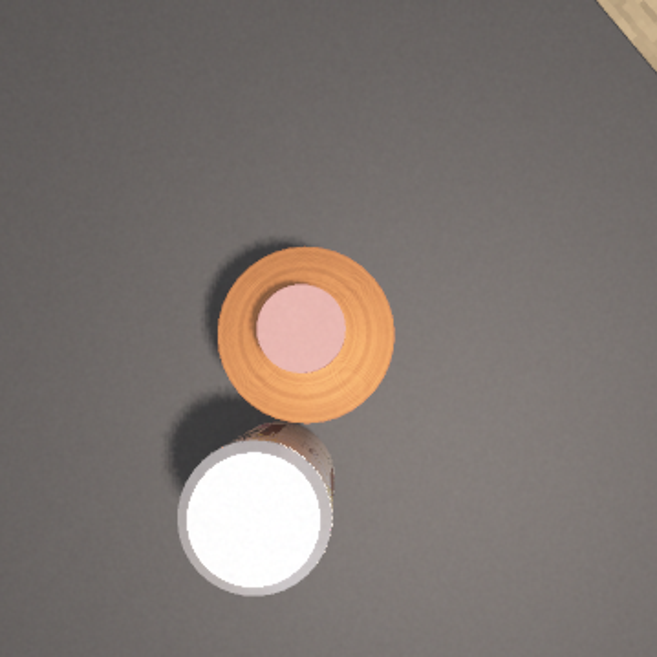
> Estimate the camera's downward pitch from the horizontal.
approx. 87°
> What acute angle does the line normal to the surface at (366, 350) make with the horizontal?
approx. 37°
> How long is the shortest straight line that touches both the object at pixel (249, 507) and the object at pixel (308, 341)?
approx. 6 mm
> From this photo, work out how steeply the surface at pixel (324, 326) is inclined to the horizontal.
approx. 0°
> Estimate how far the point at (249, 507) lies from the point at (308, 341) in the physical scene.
approx. 60 mm
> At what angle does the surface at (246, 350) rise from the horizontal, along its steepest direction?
approx. 53°
